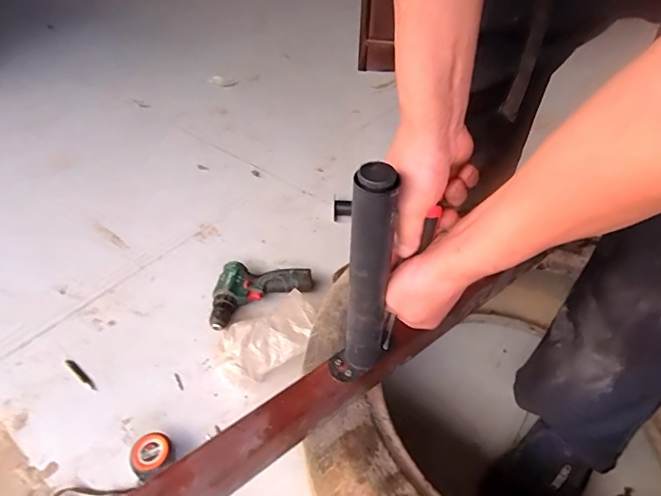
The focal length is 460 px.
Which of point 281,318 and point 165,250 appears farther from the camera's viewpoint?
point 165,250

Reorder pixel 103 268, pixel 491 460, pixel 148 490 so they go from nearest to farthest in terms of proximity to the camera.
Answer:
pixel 148 490 < pixel 491 460 < pixel 103 268

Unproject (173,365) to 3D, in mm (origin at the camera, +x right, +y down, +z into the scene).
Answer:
(-283, 212, 835)

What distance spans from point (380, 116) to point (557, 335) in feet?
3.494

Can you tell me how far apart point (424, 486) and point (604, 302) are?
0.883 ft

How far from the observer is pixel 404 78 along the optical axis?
344 millimetres

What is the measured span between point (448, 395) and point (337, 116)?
97.3 centimetres

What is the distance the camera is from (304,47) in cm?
206.9

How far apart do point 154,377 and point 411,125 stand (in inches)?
26.80

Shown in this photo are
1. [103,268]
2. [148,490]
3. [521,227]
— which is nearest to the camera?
[521,227]

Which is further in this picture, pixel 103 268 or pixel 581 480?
pixel 103 268

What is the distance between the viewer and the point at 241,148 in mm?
1352

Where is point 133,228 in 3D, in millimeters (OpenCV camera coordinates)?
(-490, -49, 1135)

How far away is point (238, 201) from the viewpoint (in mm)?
1173

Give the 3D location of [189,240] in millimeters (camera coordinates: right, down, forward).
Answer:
(-327, -18, 1063)

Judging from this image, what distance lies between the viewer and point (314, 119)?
150.9cm

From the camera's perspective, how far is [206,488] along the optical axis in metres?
0.438

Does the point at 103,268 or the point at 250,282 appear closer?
the point at 250,282

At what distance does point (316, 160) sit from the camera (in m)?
1.330

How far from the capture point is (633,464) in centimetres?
70.1

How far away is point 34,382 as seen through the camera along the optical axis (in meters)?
0.809

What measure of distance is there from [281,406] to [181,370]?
412 mm

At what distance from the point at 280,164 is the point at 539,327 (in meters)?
0.813
